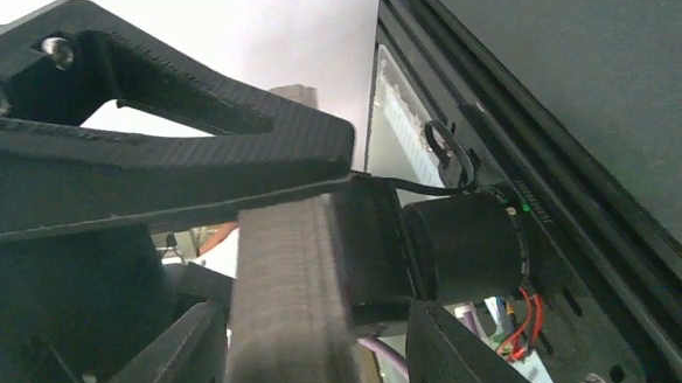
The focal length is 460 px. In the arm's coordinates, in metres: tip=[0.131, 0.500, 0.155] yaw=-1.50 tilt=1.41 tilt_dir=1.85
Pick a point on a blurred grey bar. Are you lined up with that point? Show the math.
Blurred grey bar: pixel (285, 328)
Going straight down, the gripper lands at: (316, 325)
Error right in the image ≈ 0.015 m, after correcting for the viewing angle (in raw pixels, the point is left of the landing spot)
Error up in the image ≈ 0.023 m
Image right, in the arm's axes = (cos(yaw), sin(yaw)) = (cos(-1.50), sin(-1.50)) = (0.071, -0.997)
Image up, in the arm's axes = (-sin(yaw), cos(yaw)) = (0.997, 0.071)
Move = error right × image right + error up × image up = 0.015 × (0.071, -0.997) + 0.023 × (0.997, 0.071) = (0.024, -0.013) m
Goal = tip + move = (0.131, 0.500) + (0.024, -0.013) = (0.155, 0.487) m
Length of the move = √(0.024² + (-0.013)²) = 0.027 m
Lined up (within 0.02 m)? 0.027 ≥ 0.02, so no
